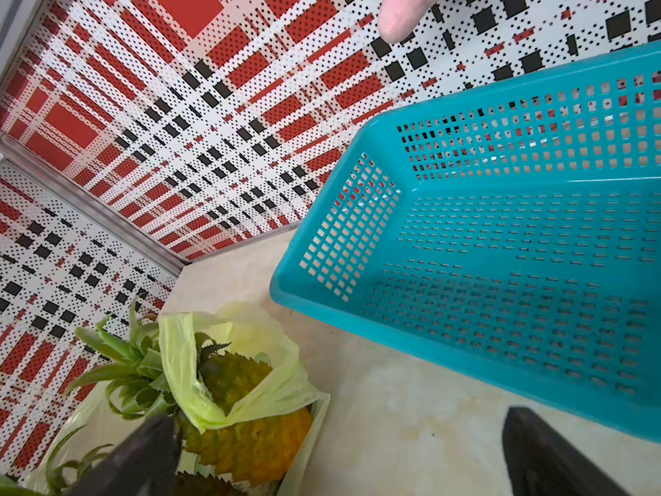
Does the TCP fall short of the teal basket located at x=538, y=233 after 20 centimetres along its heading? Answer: Yep
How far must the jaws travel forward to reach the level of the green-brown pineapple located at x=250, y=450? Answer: 14.2 centimetres from the fingertips.
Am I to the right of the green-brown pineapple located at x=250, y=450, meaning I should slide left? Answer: Yep
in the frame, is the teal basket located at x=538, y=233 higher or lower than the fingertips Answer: The teal basket located at x=538, y=233 is higher in the frame.
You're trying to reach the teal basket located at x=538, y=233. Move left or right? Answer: Confirmed: right.
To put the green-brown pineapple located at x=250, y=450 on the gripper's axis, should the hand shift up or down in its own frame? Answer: The gripper should go down.
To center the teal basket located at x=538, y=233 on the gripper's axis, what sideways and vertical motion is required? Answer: Move 19.7 centimetres right and 6.2 centimetres down.
